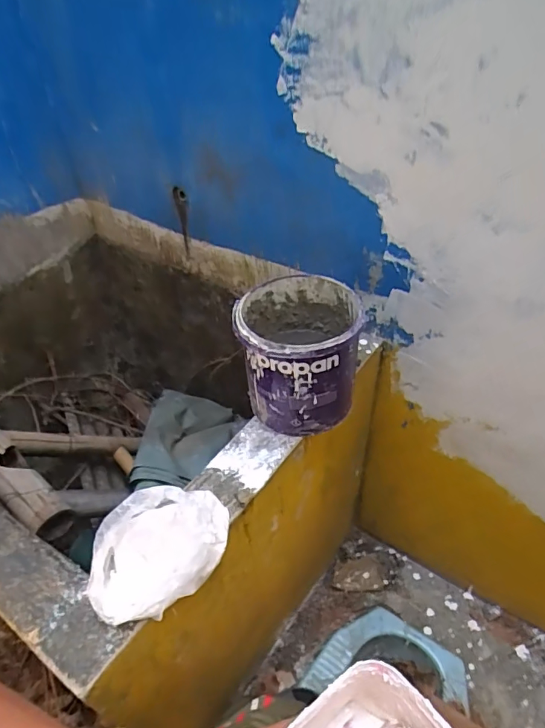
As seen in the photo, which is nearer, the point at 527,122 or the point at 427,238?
the point at 527,122

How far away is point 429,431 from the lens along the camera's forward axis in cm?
98.9

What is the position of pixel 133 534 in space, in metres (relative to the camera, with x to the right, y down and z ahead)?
(-0.182, 0.226, 0.611)

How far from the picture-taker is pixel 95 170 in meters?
1.193

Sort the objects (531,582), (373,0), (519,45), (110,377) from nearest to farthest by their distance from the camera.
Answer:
(519,45) < (373,0) < (531,582) < (110,377)

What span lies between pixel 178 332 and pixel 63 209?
0.405m

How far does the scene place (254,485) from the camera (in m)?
0.694

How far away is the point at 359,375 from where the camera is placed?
2.910 feet

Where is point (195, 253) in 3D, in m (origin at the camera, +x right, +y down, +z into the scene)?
(-0.174, -0.251, 1.122)

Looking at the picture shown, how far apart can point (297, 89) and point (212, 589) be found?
770mm

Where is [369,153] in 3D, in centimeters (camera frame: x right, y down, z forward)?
(15.0, -31.8, 74.0)

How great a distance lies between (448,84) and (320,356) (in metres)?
0.373

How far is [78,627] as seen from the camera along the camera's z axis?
1.815ft

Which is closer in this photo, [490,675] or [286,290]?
[286,290]

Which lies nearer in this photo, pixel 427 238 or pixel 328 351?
pixel 328 351

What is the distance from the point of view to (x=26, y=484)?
857mm

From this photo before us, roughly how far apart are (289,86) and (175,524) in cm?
67.6

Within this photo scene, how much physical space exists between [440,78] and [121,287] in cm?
97.3

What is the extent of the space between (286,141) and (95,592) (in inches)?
29.96

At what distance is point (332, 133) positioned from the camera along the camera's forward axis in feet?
2.471

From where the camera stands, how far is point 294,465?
30.50 inches

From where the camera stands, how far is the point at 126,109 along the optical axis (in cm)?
102.3

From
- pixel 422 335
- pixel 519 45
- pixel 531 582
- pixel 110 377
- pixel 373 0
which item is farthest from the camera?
pixel 110 377
